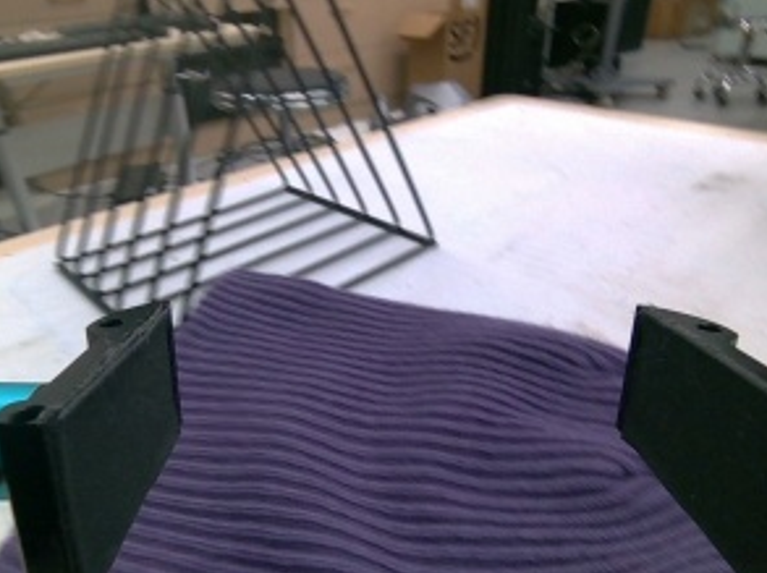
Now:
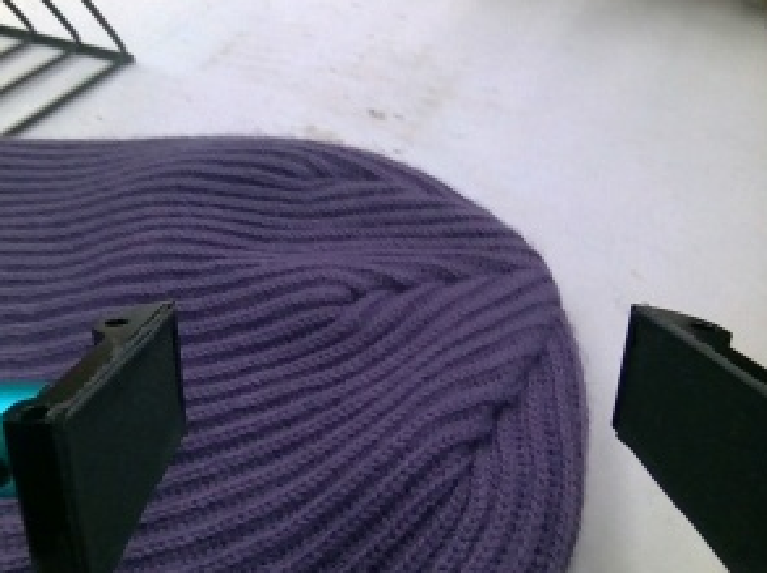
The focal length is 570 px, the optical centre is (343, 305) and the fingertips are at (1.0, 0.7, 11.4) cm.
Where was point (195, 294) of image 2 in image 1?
[491, 440]
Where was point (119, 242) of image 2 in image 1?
[435, 387]
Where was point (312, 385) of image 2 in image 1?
[584, 539]
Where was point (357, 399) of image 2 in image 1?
[625, 561]
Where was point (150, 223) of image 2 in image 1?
[460, 378]
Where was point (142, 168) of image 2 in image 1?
[455, 335]
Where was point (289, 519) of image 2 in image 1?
out of view
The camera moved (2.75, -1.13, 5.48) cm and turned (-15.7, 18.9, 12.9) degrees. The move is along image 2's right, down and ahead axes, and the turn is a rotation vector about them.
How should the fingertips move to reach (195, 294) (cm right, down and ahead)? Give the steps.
Match in image 1: (491, 440)
Lens distortion: small
Corrected for the turn = (491, 440) rotated by (15.7, -18.9, -12.9) degrees = (307, 266)
Shift in x = 307 − 195 = 112 px
Pixels from centre = 307 − 343 = -36 px
Depth = (focal length × move right − pixels from centre × move ahead) ÷ shift = (570 × 2.75 − (-36) × 5.48) ÷ 112 = (1567.5 − (-197.28)) ÷ 112 = 1764.78 ÷ 112 = 15.8 cm
Right of the camera = (x − centre x) × depth ÷ focal length = (195 − 343) × 15.8 ÷ 570 = -4.1 cm
Down from the camera = (y − centre y) × depth ÷ focal length = (294 − 305) × 15.8 ÷ 570 = -0.3 cm
From the fingertips = (right, down, depth) − fingertips = (-4.1, -0.3, 15.8) − (1.0, 0.7, 11.4) = (-5.1, -1.0, 4.4) cm
Would the fingertips close on that exact spot? no
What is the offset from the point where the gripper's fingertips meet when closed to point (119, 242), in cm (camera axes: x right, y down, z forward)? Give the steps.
Match in image 1: (435, 387)
Lens distortion: small
Corrected for the turn = (435, 387) rotated by (15.7, -18.9, -12.9) degrees = (244, 228)
Shift in x = 244 − 119 = 125 px
Pixels from centre = 244 − 343 = -99 px
Depth = (focal length × move right − pixels from centre × move ahead) ÷ shift = (570 × 2.75 − (-99) × 5.48) ÷ 125 = (1567.5 − (-542.52)) ÷ 125 = 2110.02 ÷ 125 = 16.9 cm
Right of the camera = (x − centre x) × depth ÷ focal length = (119 − 343) × 16.9 ÷ 570 = -6.6 cm
Down from the camera = (y − centre y) × depth ÷ focal length = (242 − 305) × 16.9 ÷ 570 = -1.9 cm
From the fingertips = (right, down, depth) − fingertips = (-6.6, -1.9, 16.9) − (1.0, 0.7, 11.4) = (-7.6, -2.6, 5.5) cm
Would the fingertips close on that exact spot? no
